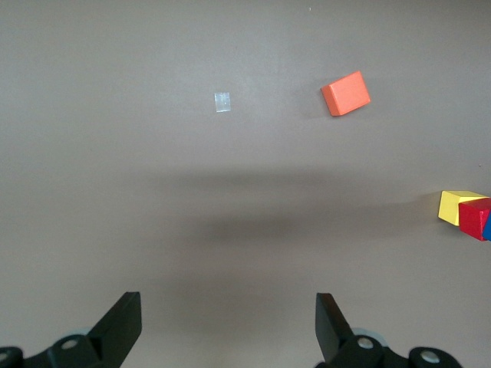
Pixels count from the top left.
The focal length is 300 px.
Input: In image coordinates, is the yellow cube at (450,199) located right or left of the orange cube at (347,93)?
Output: Right.
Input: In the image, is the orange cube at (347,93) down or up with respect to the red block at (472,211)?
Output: Up.
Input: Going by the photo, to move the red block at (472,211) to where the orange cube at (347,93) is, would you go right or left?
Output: Left.
